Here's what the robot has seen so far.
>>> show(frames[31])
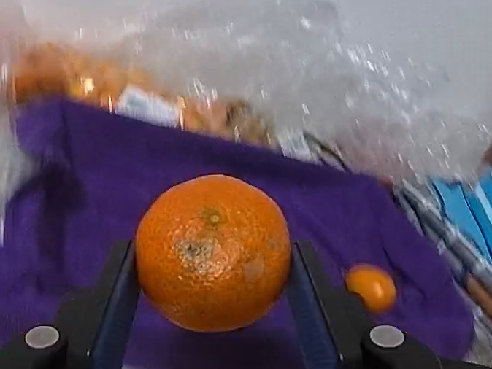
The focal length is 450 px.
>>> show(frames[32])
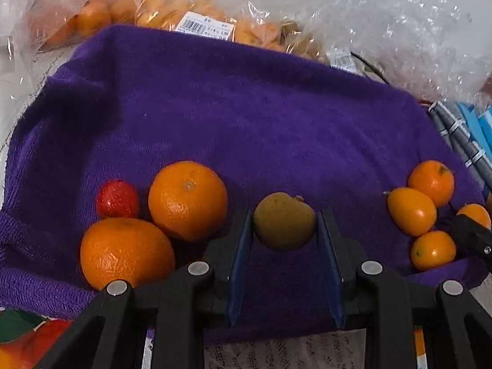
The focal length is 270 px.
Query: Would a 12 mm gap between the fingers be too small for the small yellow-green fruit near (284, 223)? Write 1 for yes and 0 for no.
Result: 1
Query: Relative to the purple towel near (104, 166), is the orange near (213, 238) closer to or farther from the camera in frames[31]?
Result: closer
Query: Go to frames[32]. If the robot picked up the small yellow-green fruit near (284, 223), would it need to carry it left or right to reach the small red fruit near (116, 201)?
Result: left
